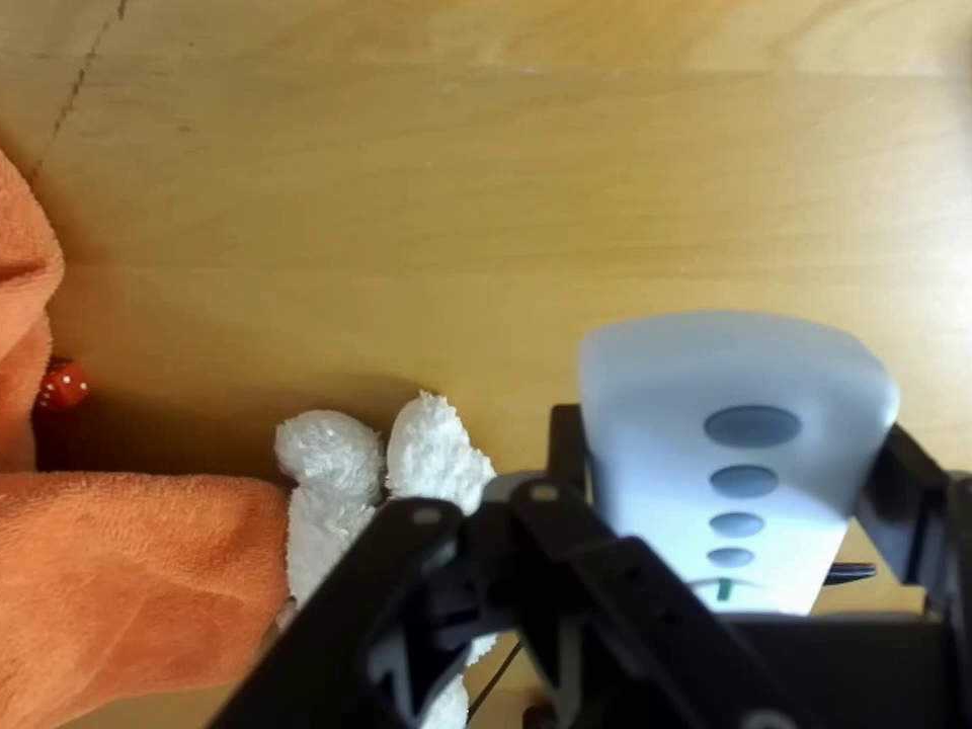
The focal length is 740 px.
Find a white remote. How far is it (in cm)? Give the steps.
Location: (736, 451)
Opposite edges: (593, 457), (870, 467)
Size in pixels = sqrt((870 - 593)^2 + (467 - 457)^2) = 277 px
Real size: about 5.5 cm
Distance = focal length * real size / size in pixels = 740 * 5.5 / 277 = 14.7 cm
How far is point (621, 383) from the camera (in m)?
0.14
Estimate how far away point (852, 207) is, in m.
0.27
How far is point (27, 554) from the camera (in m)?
0.26
